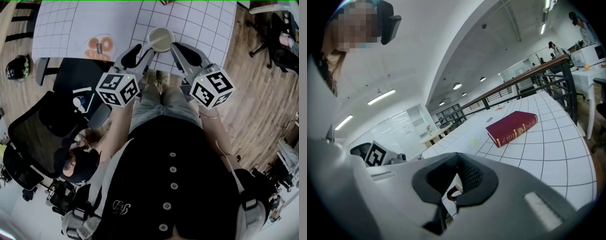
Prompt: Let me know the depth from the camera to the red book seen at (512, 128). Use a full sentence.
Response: The photo places the red book seen at (512, 128) at a depth of 25 cm.

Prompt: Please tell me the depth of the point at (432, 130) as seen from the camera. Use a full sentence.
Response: The point at (432, 130) has a depth from the camera of 393 cm.

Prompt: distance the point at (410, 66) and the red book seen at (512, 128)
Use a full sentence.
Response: The real-world distance between the point at (410, 66) and the red book seen at (512, 128) is approximately 383 cm.

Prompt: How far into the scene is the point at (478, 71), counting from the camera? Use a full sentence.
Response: In camera coordinates, the point at (478, 71) has a depth of 469 cm.

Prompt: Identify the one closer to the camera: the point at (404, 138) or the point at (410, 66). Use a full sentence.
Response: The nearer to the camera, of the point at (404, 138) and the point at (410, 66), is the point at (410, 66).

